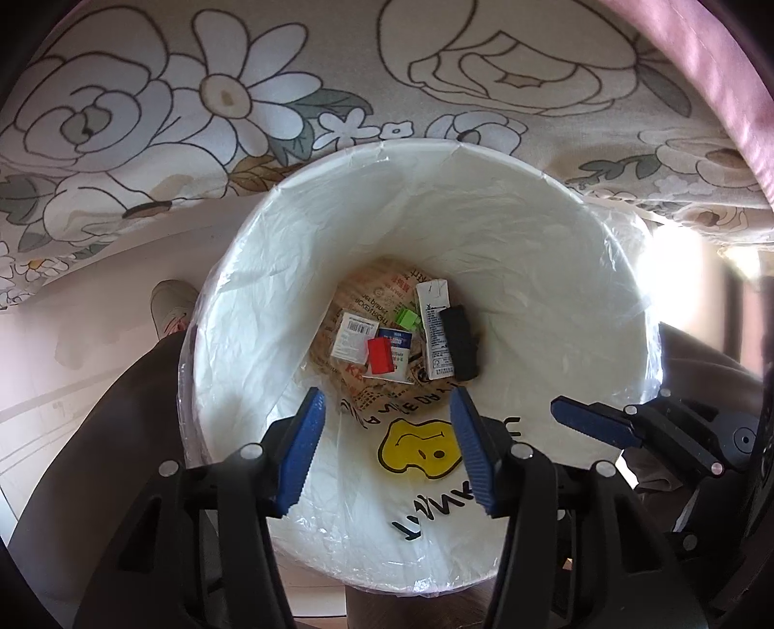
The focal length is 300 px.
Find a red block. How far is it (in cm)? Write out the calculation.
Pixel: (379, 356)
Edge pixels: (376, 337), (383, 374)
Apparent size = sqrt((383 - 376)**2 + (374 - 337)**2) = 38 px
True size ~ 4.3 cm
Depth = focal length * true size / apparent size = 300 * 4.3 / 38 = 33.9 cm
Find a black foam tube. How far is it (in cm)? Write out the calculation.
Pixel: (462, 342)
Edge pixels: (453, 305), (472, 379)
Apparent size = sqrt((472 - 453)**2 + (379 - 305)**2) = 76 px
True size ~ 9.0 cm
Depth = focal length * true size / apparent size = 300 * 9.0 / 76 = 35.5 cm
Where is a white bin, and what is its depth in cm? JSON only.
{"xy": [604, 251], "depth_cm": 12.5}
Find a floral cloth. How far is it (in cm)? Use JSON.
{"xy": [242, 97], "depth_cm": 5.8}
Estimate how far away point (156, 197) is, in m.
0.081
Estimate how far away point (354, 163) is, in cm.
10.7
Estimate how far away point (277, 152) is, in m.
0.092
